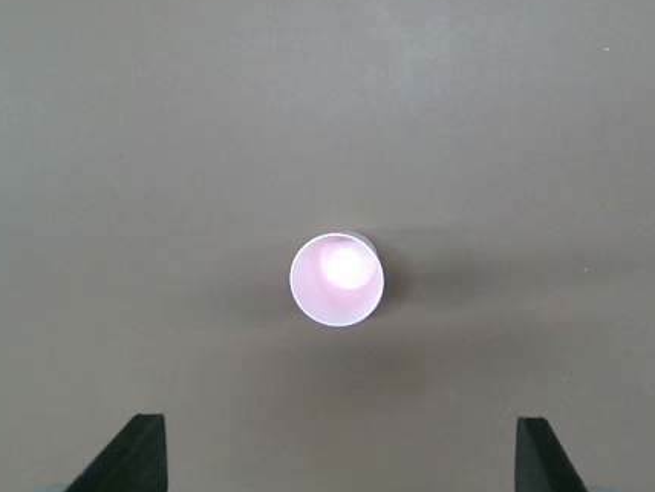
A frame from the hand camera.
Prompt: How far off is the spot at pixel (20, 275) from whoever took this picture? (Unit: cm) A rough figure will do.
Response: Its depth is about 61 centimetres.

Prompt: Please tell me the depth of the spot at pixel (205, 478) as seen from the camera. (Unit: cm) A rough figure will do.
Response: That's 62 centimetres.

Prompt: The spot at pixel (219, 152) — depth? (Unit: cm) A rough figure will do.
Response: Approximately 56 centimetres.

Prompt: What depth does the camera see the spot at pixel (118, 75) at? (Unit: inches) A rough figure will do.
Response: About 22 inches from the camera.

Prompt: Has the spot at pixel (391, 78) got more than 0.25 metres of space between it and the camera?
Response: Yes.

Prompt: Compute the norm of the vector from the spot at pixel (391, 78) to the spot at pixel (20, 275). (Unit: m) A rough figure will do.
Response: The distance is about 0.41 metres.

